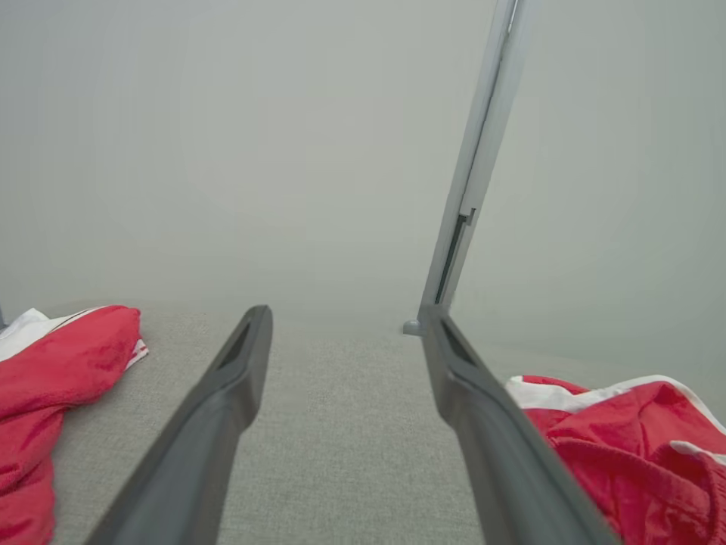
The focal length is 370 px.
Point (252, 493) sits 0.23 meters from the camera.
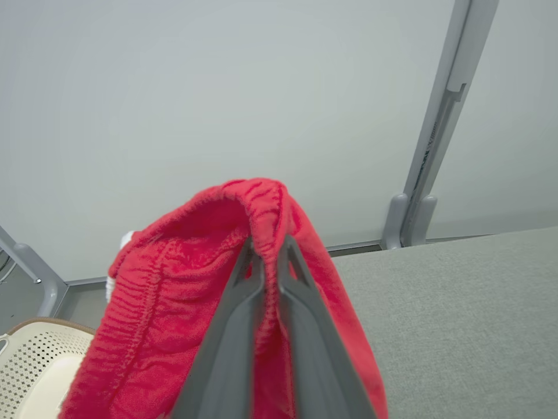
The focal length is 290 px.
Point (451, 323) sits 0.33 meters from the camera.
